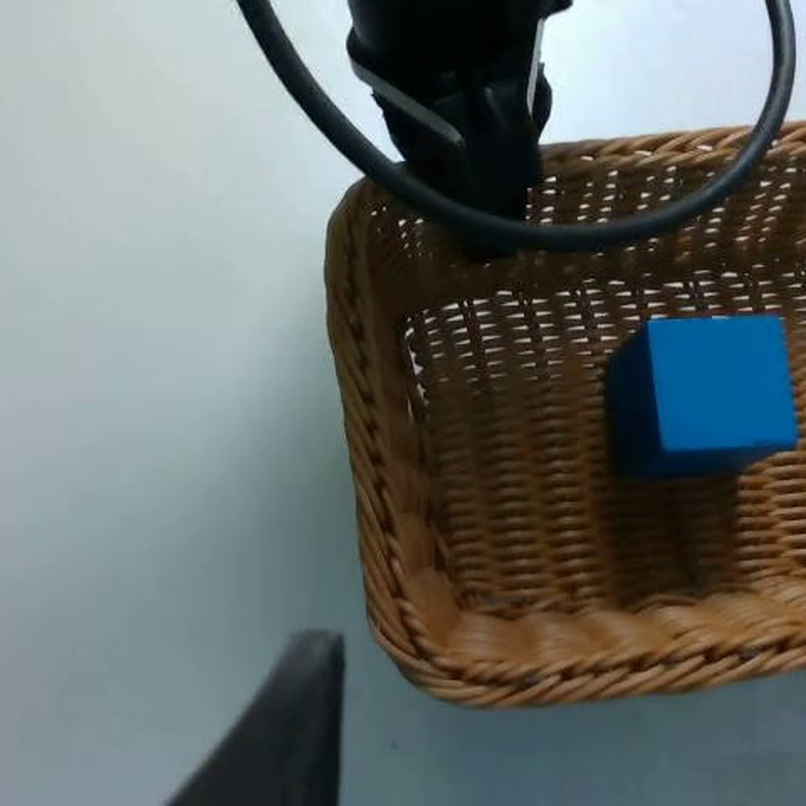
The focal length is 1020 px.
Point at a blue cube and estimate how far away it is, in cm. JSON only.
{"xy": [701, 397], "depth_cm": 38.3}
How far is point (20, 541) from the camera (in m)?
0.419
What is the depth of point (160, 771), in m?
0.395
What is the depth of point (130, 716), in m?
0.401
